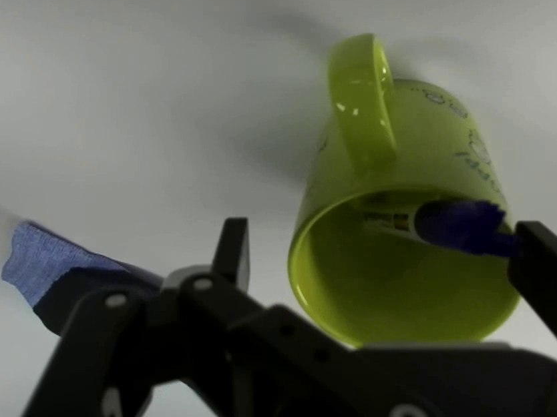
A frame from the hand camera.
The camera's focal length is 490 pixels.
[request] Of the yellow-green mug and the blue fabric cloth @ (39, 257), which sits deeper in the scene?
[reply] It's the blue fabric cloth.
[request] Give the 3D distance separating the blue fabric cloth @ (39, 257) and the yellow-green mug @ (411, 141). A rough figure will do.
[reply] It's about 29 centimetres.
